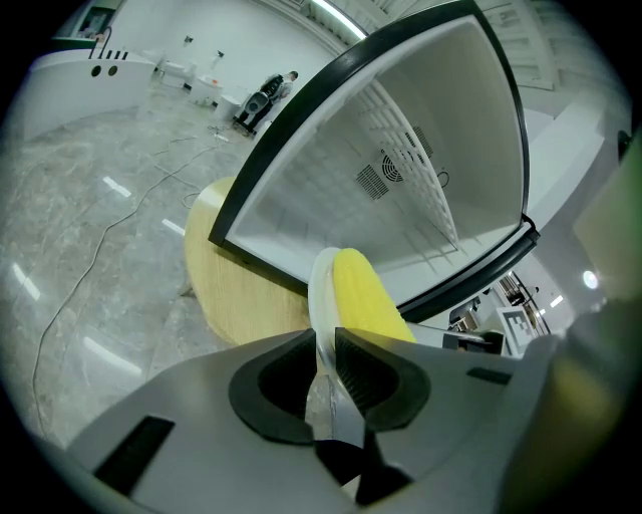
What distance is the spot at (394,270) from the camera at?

Approximately 391 mm

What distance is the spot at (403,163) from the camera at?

Approximately 241 mm

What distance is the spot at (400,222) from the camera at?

Approximately 413 mm

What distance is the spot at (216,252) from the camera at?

Approximately 214 mm

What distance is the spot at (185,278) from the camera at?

Approximately 676 mm

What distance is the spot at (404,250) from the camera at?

Approximately 394 mm

